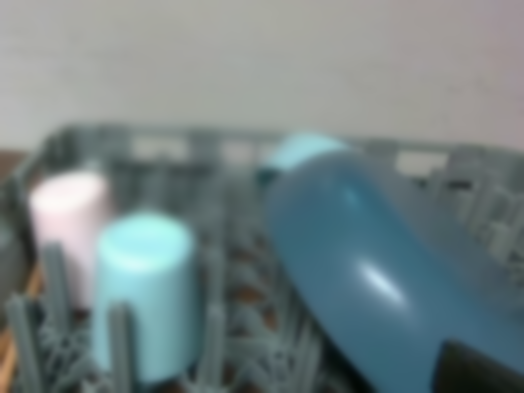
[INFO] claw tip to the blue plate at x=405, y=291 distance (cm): 12
